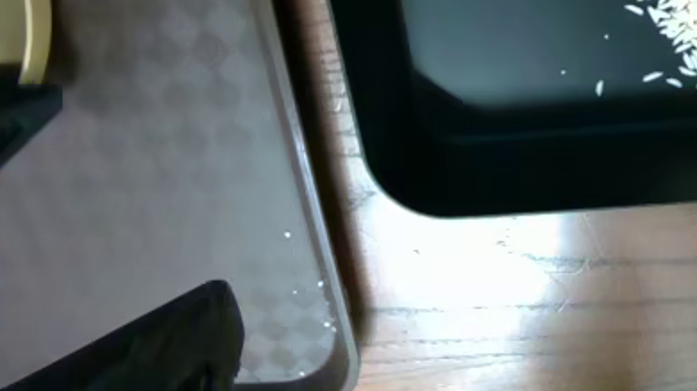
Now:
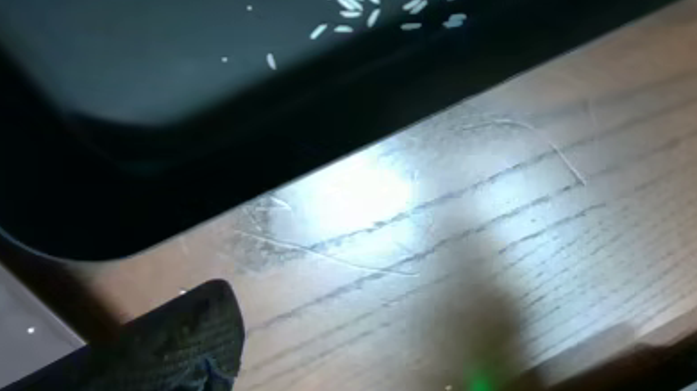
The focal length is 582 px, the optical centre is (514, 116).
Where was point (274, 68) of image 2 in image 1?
[598, 94]
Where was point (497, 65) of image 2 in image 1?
out of view
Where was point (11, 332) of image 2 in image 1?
[272, 231]
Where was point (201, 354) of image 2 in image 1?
on the gripper
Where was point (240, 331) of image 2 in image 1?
on the gripper
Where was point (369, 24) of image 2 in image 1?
out of view
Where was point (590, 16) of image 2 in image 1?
out of view
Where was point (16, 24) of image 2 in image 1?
out of view
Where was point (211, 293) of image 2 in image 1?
on the gripper
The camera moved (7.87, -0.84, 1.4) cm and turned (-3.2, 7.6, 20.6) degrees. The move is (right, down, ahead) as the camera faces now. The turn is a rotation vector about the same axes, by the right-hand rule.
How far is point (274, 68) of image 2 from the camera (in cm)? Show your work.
Same point in image 1: (598, 94)
Lens distortion: small
Corrected for the turn = (598, 94) rotated by (3.2, -7.6, -20.6) degrees = (503, 48)
Parallax in x = 503 - 274 = 229 px
Pixels from centre = 503 - 514 = -11 px
Depth = (focal length × move right - pixels from centre × move ahead) / parallax = (582 × 7.87 - (-11) × 1.4) / 229 = (4580.34 - (-15.4)) / 229 = 4595.74 / 229 = 20.1 cm
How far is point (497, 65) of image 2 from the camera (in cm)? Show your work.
Same point in image 1: out of view, so can't triangulate
Depth by eye ≈ 18.7 cm
